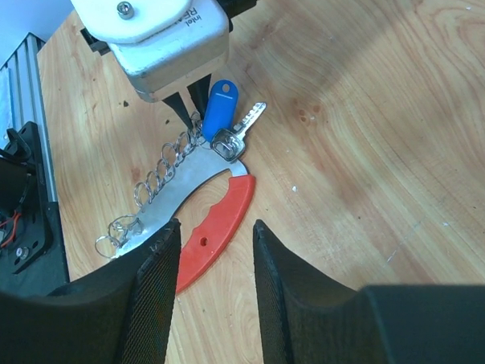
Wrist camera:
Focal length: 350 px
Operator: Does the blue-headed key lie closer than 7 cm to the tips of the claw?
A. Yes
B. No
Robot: B
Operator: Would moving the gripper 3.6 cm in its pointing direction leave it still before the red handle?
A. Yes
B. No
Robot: A
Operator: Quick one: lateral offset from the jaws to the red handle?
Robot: left by 0.7 cm
